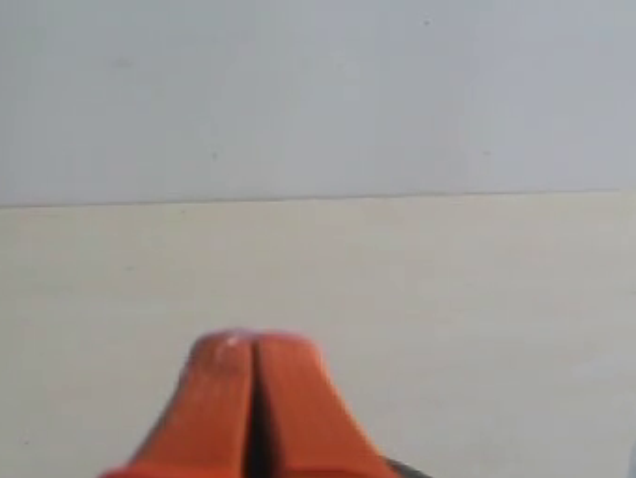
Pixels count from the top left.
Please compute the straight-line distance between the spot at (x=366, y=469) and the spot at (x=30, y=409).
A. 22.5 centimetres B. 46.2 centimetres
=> B.
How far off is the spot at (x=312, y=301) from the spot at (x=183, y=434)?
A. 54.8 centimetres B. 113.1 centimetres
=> A.
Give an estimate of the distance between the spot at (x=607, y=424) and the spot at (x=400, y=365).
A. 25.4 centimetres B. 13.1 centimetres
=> B.
